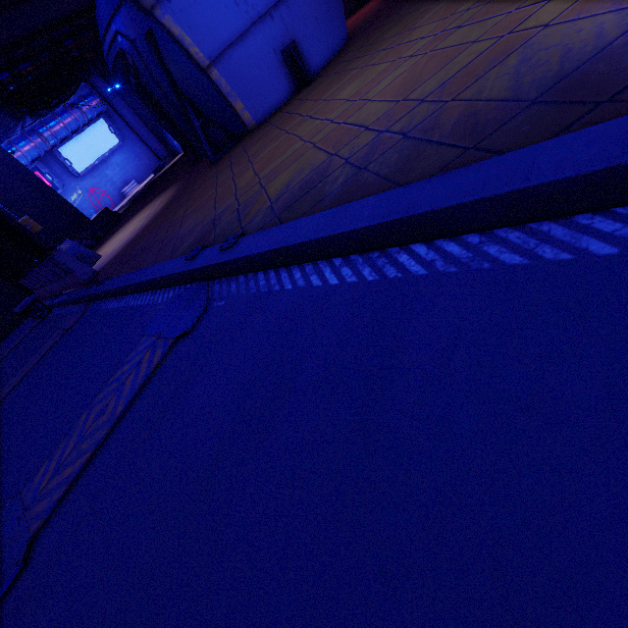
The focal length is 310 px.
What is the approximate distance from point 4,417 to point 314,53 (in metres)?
10.6

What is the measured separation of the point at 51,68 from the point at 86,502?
29190 mm

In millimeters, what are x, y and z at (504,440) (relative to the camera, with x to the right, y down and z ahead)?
(615, 406, 1012)

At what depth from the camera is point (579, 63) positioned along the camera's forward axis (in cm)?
191

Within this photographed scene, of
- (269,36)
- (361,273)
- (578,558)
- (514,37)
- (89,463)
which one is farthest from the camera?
(269,36)

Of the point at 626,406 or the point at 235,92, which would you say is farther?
the point at 235,92

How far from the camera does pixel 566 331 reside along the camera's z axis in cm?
111

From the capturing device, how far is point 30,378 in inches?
217

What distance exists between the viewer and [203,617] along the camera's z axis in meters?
1.20

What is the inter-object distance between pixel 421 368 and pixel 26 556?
9.37ft

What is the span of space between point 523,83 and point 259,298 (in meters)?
2.40

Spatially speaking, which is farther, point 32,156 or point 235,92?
point 32,156

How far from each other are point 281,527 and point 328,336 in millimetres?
937

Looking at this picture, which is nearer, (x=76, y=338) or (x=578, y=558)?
(x=578, y=558)

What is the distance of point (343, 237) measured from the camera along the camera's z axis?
86.2 inches

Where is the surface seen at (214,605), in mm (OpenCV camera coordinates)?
(-381, 1118, 1202)

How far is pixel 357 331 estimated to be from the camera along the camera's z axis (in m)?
1.70

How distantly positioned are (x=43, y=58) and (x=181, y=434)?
95.6ft

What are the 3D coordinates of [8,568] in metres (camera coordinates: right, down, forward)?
(-2.04, 1.70, 2.10)

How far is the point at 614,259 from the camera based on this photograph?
3.85ft

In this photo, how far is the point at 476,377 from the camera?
1.19m

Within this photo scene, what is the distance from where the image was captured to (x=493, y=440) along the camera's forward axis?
1.03 meters

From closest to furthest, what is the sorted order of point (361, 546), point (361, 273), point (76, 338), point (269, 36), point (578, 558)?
point (578, 558)
point (361, 546)
point (361, 273)
point (76, 338)
point (269, 36)
